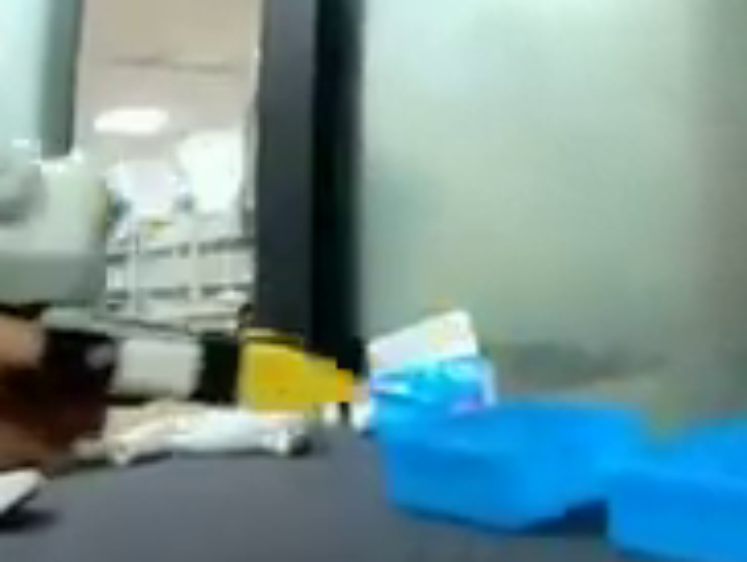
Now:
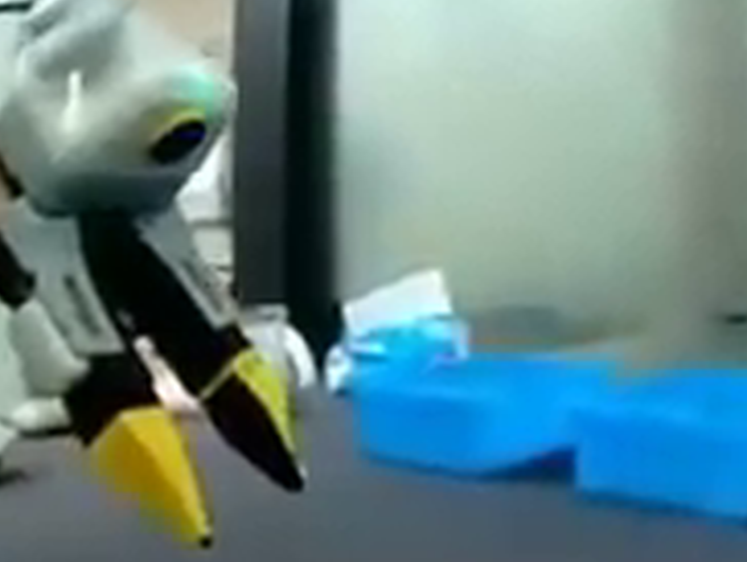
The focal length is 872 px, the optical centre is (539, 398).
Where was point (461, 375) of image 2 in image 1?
[488, 425]
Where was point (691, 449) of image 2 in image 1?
[722, 503]
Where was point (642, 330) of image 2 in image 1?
[668, 370]
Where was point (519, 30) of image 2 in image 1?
[546, 64]
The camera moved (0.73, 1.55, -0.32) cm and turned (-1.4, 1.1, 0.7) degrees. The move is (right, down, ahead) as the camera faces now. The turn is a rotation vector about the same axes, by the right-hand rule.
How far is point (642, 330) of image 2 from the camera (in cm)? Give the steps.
Same point in image 1: (668, 370)
Lens distortion: small
Corrected for the turn = (668, 370) rotated by (1.4, -1.1, -0.7) degrees = (651, 347)
Shift in y = 347 - 330 = 17 px
Pixels from centre = 347 - 398 = -51 px
Depth = (focal length · move down - pixels from centre · move ahead) / shift = (872 · 1.55 - (-51) · (-0.32)) / 17 = (1351.6 - 16.32) / 17 = 1335.28 / 17 = 78.5 cm
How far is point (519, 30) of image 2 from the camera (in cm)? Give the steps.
Same point in image 1: (546, 64)
Lens distortion: too large to triangulate
Estimated depth ≈ 81.6 cm
